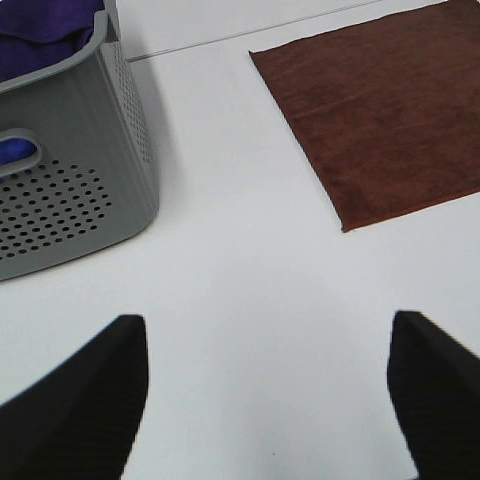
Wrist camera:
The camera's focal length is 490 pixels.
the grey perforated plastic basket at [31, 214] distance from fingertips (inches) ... 13.3
